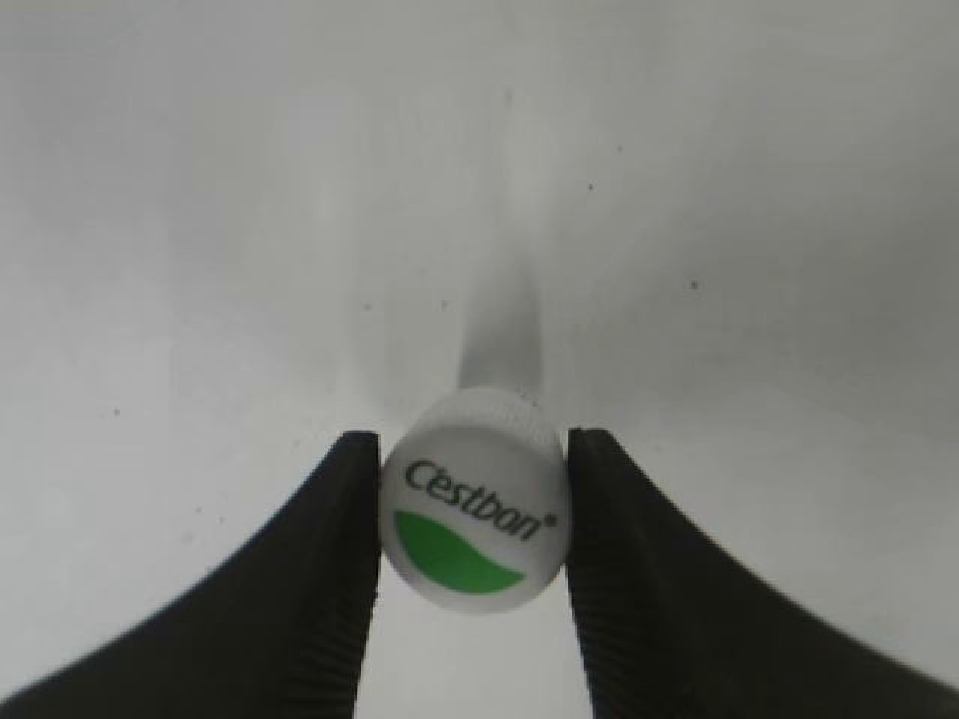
Tell me if the white cap would slide into a 6 cm opening without touching the sides.
A. No
B. Yes
=> B
How far does the white cap lie from the point of view of this shot?
A. 7.4 cm
B. 3.7 cm
C. 5.3 cm
D. 10.4 cm
=> D
